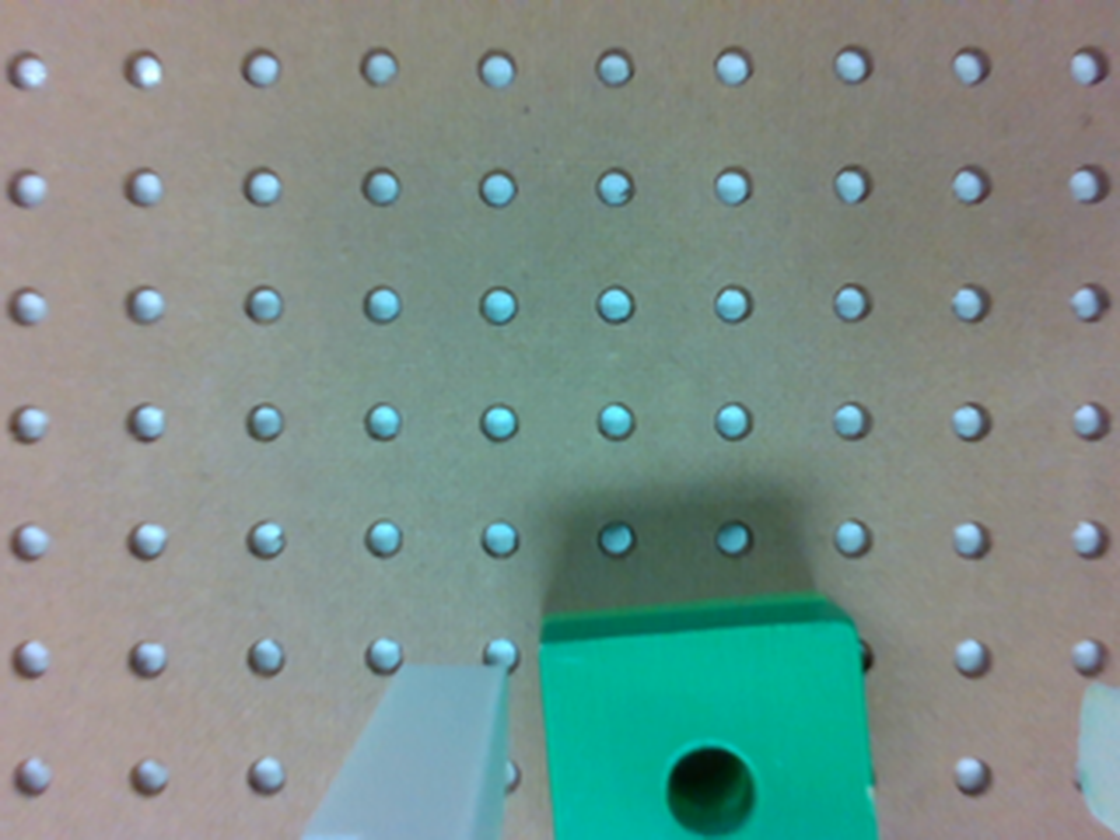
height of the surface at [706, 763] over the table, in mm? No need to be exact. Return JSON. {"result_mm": 16}
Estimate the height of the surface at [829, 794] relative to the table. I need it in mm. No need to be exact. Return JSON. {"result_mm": 33}
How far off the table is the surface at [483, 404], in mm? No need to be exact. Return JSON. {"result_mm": 0}
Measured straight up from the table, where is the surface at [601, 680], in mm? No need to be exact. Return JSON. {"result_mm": 32}
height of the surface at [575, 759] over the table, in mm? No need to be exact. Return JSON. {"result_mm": 33}
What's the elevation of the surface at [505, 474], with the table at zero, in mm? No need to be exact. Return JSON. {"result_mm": 0}
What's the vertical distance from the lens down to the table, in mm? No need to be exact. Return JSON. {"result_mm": 232}
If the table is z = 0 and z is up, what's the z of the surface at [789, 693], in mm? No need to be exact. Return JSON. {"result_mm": 32}
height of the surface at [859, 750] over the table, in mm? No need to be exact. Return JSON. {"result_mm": 33}
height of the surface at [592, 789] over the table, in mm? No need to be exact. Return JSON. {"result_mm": 33}
